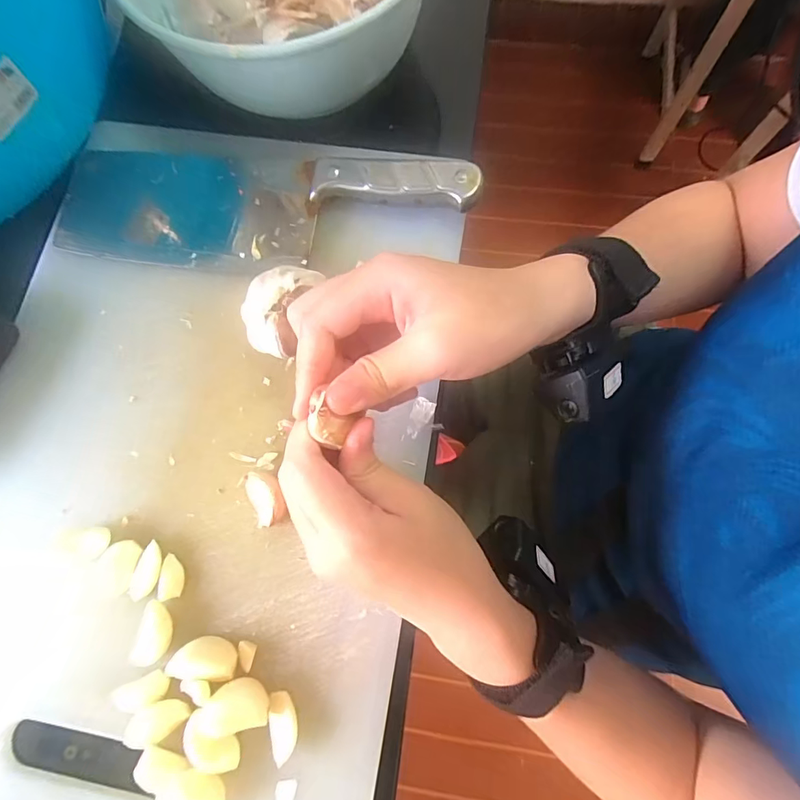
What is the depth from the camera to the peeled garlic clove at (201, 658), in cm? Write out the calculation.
Edges: (166, 663), (237, 666)
True size across the view ~ 3.6 cm
Apparent size = sqrt((237 - 166)**2 + (666 - 663)**2) = 71 px
Focal length ~ 440 px
Distance = focal length * true size / apparent size = 440 * 3.6 / 71 = 22.3 cm
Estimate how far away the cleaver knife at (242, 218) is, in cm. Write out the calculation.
Edges: (67, 195), (470, 204)
True size across the view ~ 26.1 cm
Apparent size = sqrt((470 - 67)**2 + (204 - 195)**2) = 403 px
Distance = focal length * true size / apparent size = 440 * 26.1 / 403 = 28.5 cm
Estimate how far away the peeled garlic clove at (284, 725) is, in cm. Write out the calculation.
Edges: (274, 691), (284, 764)
True size across the view ~ 3.7 cm
Apparent size = sqrt((284 - 274)**2 + (764 - 691)**2) = 74 px
Distance = focal length * true size / apparent size = 440 * 3.7 / 74 = 22.0 cm
